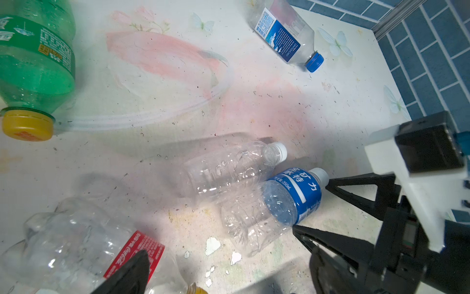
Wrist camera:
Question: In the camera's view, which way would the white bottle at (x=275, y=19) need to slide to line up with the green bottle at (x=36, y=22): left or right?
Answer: Left.

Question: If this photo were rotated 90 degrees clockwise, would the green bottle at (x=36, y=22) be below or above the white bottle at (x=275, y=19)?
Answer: Above.

